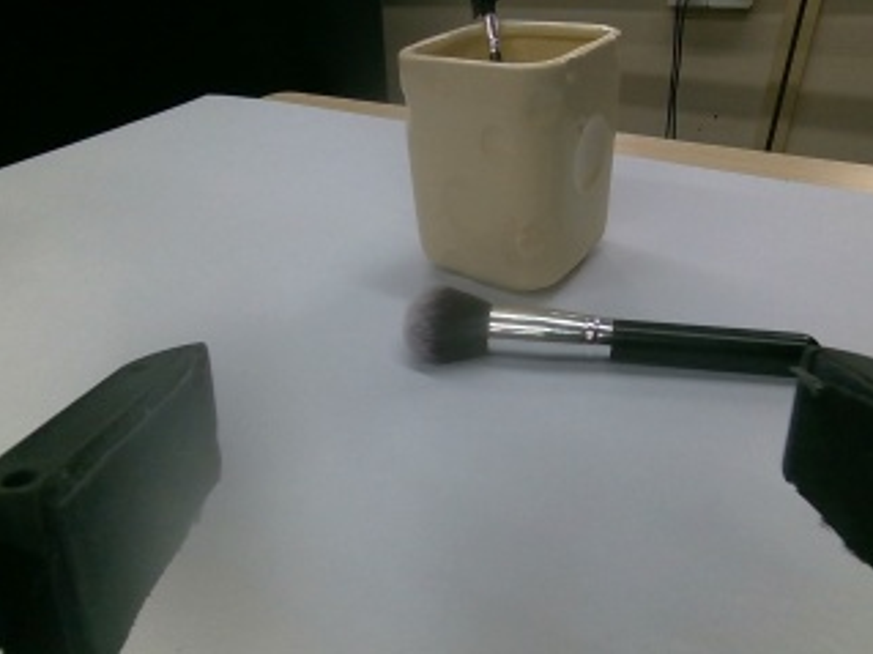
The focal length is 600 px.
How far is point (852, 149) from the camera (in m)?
1.268
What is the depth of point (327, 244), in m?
0.353
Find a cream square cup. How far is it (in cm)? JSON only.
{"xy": [513, 119], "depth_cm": 23.6}
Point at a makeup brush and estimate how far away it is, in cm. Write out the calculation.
Location: (461, 327)
Opposite edges: (406, 324), (813, 340)
Size in pixels = sqrt((813 - 406)^2 + (340 - 324)^2) = 407 px
True size ≈ 16.1 cm
Distance from the camera = focal length * true size / size in pixels = 600 * 16.1 / 407 = 23.7 cm
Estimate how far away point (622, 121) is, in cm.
149.6
